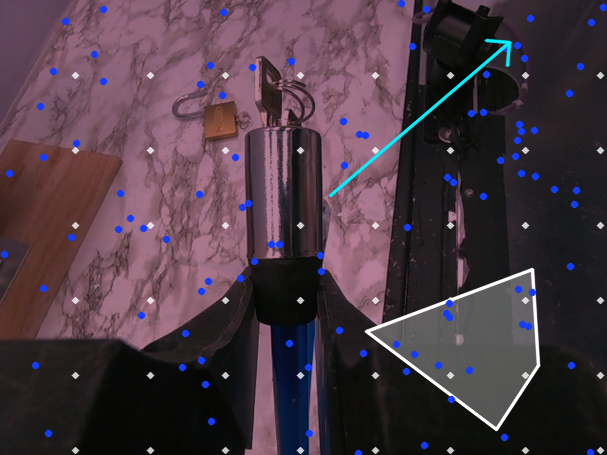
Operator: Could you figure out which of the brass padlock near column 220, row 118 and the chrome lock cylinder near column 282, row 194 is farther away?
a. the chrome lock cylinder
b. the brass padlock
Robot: b
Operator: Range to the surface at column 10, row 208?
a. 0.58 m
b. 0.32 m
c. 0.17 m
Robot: a
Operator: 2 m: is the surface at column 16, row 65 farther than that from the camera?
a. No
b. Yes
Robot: a
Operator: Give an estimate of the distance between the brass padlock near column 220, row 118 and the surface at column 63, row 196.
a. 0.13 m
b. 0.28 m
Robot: b
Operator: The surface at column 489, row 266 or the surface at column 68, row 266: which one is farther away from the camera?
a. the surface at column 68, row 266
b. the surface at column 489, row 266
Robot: a
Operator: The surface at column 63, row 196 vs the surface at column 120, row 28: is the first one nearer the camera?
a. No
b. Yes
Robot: b
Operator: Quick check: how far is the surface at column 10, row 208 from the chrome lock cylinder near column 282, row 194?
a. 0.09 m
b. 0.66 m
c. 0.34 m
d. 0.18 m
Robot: b
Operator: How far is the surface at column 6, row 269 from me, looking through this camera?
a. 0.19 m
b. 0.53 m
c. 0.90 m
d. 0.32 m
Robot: b
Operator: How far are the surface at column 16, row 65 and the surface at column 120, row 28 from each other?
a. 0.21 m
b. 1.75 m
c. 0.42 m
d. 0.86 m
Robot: a
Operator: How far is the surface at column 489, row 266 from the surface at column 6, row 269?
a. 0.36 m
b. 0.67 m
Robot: b
